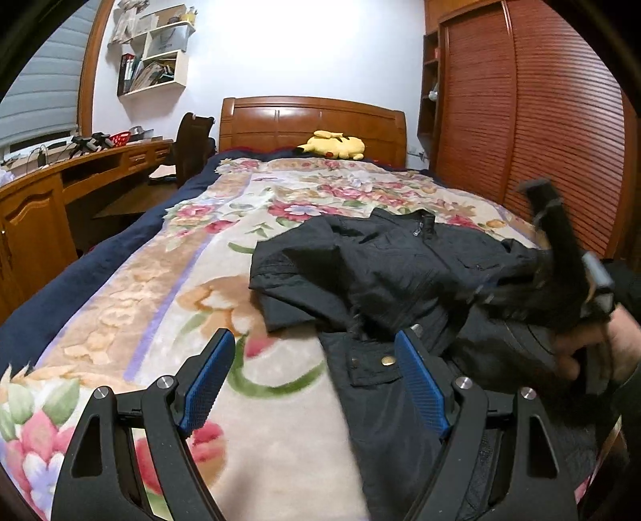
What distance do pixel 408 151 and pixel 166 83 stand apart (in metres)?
1.91

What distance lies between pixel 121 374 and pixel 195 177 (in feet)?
3.47

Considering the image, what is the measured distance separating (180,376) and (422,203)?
90.1cm

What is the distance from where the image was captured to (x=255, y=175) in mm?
1094

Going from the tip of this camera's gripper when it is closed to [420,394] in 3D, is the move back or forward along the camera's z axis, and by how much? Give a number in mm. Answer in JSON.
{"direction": "back", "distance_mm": 54}

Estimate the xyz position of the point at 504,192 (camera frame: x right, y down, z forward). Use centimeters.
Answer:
(94.5, -37.8, 90.2)

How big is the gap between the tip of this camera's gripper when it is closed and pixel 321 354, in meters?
0.12

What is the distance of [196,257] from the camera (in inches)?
15.24

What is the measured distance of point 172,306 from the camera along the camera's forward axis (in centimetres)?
27.6

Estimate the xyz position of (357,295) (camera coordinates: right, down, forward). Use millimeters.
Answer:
(47, 27, 256)

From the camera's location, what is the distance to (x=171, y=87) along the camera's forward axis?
1191 mm

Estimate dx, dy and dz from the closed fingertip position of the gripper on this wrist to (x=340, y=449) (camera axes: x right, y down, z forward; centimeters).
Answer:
(2.1, 10.0, 1.8)

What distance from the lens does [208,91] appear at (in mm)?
1332

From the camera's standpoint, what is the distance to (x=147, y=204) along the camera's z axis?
2.915ft

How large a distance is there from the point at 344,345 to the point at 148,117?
208.8 centimetres

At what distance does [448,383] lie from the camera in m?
0.07

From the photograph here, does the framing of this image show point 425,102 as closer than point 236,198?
No

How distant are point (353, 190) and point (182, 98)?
1520mm

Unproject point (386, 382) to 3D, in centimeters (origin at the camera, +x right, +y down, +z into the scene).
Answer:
(6.4, 9.9, 19.3)

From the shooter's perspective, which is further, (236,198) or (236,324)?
(236,198)

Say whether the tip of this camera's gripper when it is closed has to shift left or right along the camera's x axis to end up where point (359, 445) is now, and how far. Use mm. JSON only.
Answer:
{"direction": "right", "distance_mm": 32}

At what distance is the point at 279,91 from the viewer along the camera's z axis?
1.43 meters

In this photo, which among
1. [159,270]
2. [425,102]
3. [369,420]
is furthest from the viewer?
[425,102]

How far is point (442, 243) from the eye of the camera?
0.50 meters

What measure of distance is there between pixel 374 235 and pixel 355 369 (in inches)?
13.27

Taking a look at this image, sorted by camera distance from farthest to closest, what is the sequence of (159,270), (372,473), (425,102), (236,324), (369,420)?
(425,102) > (159,270) > (236,324) > (369,420) > (372,473)

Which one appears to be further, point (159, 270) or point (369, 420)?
point (159, 270)
